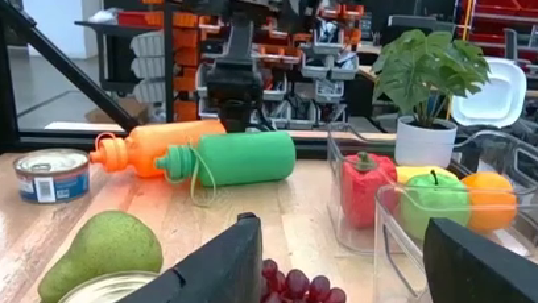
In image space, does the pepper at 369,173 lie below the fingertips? No.
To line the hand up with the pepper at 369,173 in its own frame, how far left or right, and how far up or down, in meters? It's 0.063 meters right and 0.121 meters down in the gripper's frame.
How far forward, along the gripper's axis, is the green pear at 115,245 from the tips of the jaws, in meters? Approx. 0.191 meters.
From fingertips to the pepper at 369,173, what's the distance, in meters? It's 0.360 meters.
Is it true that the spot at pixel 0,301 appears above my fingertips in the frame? No.
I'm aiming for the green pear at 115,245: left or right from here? Left.
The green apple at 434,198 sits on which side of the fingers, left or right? Right, as far as I can tell.
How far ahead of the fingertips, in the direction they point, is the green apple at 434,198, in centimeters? That'd be 31.6 centimeters.
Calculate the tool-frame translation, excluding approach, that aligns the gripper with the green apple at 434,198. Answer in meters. Move 0.131 meters right and 0.143 meters down.
